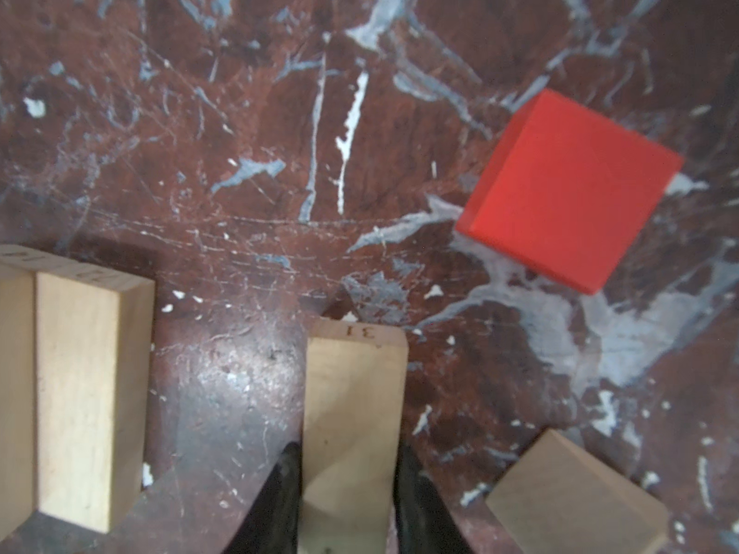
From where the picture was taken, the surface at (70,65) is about 0.080m away.
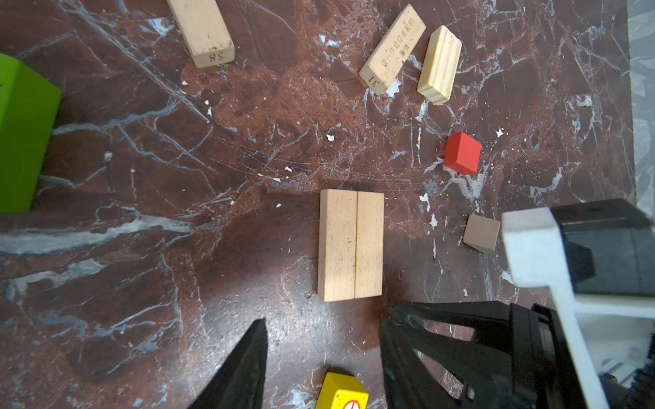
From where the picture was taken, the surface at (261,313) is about 0.159m away.
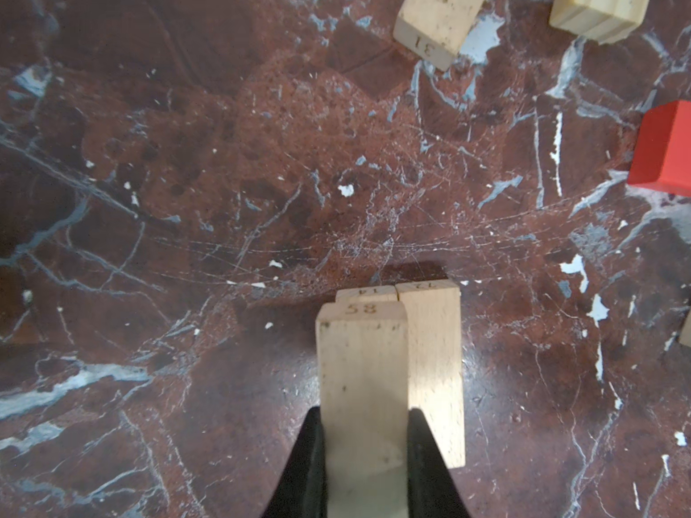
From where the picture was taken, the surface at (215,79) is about 0.124m away.
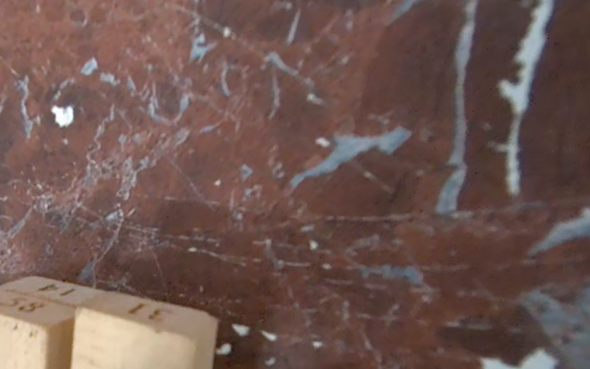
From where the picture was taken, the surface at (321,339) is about 0.111m away.
